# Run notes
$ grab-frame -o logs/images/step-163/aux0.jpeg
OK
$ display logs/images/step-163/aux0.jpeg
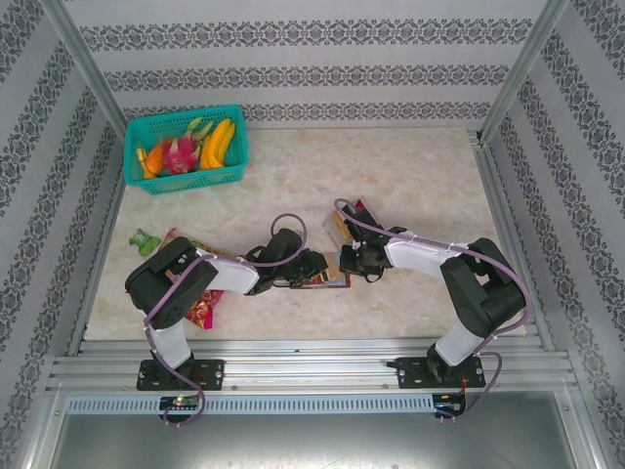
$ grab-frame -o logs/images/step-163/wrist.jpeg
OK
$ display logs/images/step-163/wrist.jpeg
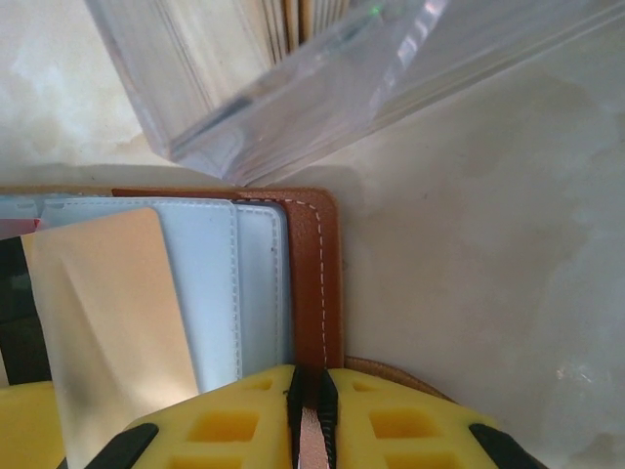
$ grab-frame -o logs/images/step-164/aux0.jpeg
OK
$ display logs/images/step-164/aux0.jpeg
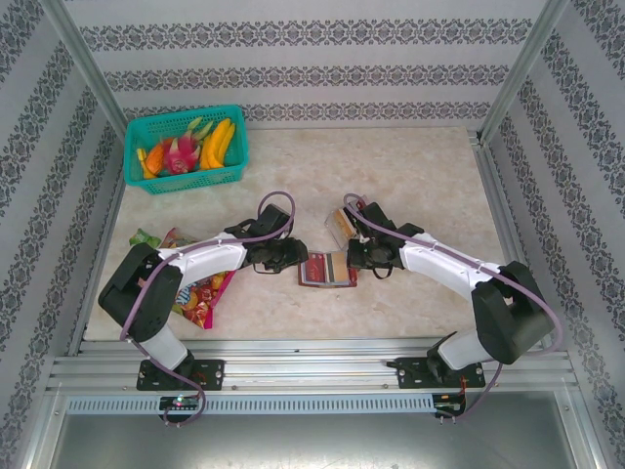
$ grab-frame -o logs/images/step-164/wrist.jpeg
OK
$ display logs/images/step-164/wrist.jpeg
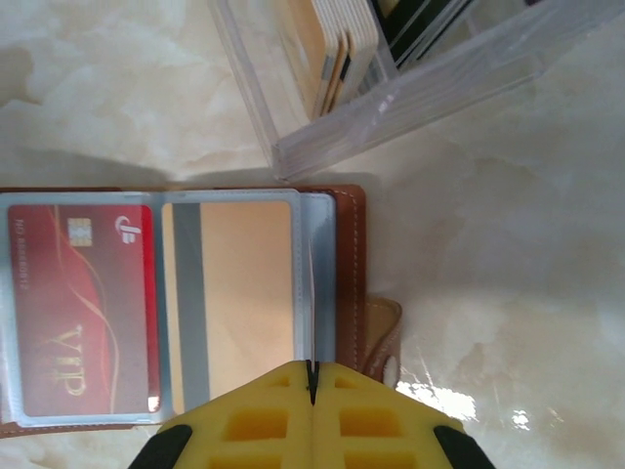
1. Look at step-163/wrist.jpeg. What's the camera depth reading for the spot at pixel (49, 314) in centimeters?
10.5
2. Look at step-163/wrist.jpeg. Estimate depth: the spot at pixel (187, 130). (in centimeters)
9.2
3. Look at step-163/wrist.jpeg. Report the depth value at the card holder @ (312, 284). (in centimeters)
8.6
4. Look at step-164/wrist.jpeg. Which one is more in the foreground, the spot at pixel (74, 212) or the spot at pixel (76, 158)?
spot at pixel (74, 212)
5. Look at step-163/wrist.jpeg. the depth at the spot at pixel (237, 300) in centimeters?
8.9
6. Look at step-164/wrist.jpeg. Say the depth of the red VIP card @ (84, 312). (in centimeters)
15.1
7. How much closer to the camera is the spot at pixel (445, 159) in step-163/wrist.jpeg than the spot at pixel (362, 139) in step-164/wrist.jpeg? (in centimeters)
5.6
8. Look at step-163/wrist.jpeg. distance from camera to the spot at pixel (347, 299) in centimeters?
9.0
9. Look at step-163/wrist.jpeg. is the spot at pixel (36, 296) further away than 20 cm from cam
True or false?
False.
